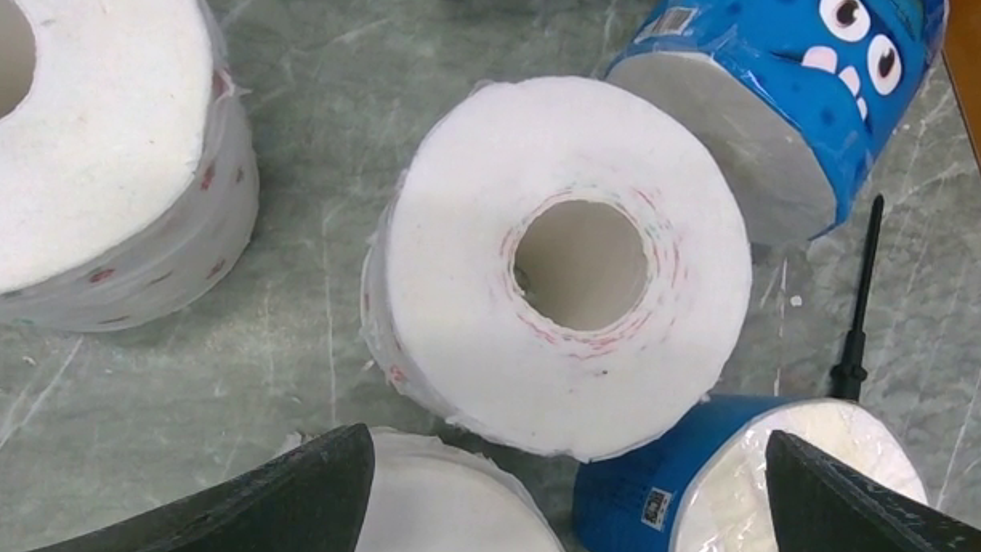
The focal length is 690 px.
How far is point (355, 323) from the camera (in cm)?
28.3
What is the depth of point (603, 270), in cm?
22.1
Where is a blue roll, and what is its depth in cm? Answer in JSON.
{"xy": [783, 60], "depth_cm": 23.7}
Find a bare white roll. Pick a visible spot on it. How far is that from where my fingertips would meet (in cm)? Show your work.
Where the fingertips would meet: pixel (566, 443), depth ~ 14.9 cm
Bare white roll: pixel (555, 286), depth ~ 23.2 cm
Ahead = object depth - fingertip depth = 23.2 - 14.9 = 8.3 cm
Right of the fingertips ~ -0.7 cm
Down from the fingertips ~ -4.3 cm
Straight-line distance = sqrt(ahead**2 + right**2 + down**2) = sqrt(8.3**2 + (-0.7)**2 + (-4.3)**2) = 9.4 cm
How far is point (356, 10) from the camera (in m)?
0.286
